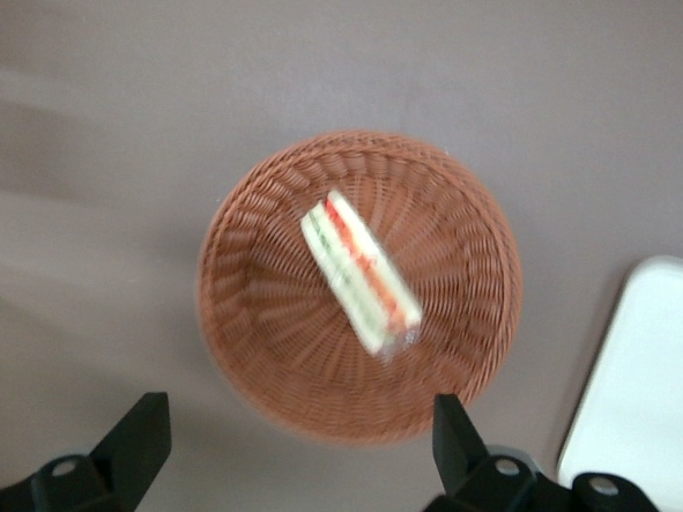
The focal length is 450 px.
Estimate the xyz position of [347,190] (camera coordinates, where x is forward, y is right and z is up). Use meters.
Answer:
(0.427, 0.005, 0.063)

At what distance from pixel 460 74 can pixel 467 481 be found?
0.402 m

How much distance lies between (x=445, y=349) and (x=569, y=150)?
0.751ft

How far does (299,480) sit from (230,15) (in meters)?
0.488

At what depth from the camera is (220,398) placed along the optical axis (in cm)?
48.5

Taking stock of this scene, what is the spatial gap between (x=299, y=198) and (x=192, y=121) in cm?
13.0

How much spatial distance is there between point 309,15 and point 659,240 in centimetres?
40.9

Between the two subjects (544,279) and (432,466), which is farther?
(432,466)

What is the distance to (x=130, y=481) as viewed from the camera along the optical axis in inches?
4.71

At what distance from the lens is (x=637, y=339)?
1.520 ft

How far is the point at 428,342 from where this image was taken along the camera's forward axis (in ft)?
1.483

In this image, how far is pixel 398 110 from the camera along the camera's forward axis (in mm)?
431

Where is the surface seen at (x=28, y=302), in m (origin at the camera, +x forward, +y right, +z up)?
(0.470, -0.333, -0.049)

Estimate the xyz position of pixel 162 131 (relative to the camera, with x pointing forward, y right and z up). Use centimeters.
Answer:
(43.8, -17.6, 12.3)

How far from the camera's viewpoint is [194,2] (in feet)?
1.370

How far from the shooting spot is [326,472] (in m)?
0.498

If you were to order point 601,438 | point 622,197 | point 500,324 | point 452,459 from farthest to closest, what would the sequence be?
point 601,438 > point 622,197 > point 500,324 > point 452,459

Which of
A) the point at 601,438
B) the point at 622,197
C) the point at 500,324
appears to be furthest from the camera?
the point at 601,438

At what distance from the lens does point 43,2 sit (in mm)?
420

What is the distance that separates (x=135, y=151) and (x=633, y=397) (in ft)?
1.883

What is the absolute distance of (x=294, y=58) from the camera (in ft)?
1.393
